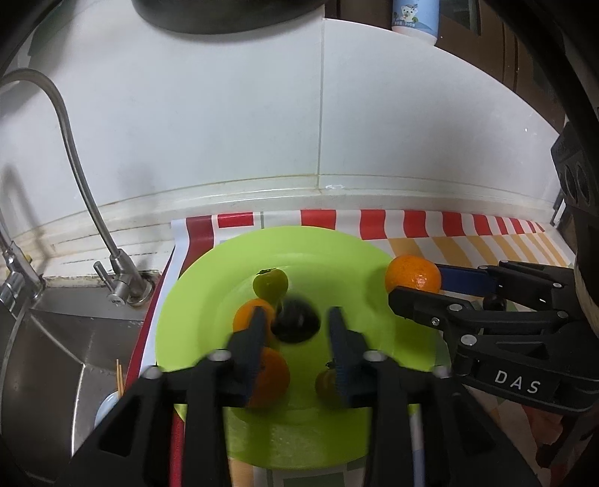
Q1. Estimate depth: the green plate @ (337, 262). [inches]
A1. 8.6

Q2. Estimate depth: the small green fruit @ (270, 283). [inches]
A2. 7.1

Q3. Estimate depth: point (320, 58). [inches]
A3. 6.4

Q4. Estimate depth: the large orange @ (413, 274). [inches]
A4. 5.1

